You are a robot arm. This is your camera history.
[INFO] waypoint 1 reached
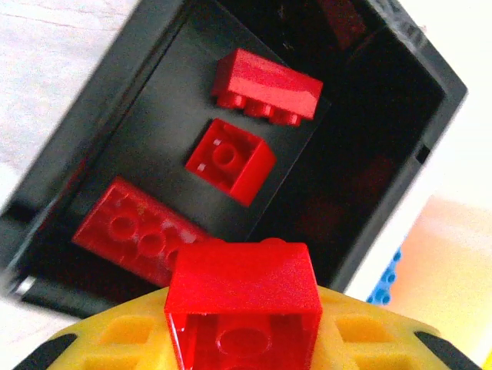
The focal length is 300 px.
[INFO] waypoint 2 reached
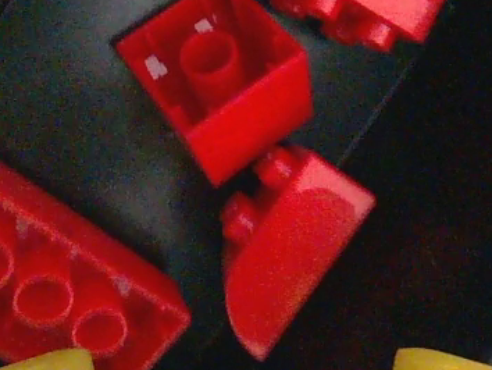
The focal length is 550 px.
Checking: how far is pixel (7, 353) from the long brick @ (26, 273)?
about 0.8 inches
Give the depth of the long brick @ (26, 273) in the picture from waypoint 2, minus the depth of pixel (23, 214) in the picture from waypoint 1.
1.6 inches
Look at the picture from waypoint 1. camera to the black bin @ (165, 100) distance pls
about 6.3 inches
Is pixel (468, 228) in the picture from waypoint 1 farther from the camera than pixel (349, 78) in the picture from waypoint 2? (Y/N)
Y
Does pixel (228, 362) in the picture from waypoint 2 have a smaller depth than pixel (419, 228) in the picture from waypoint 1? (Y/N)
Y
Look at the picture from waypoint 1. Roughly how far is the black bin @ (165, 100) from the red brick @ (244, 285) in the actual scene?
about 4.8 inches
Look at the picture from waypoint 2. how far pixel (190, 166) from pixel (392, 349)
about 2.7 inches
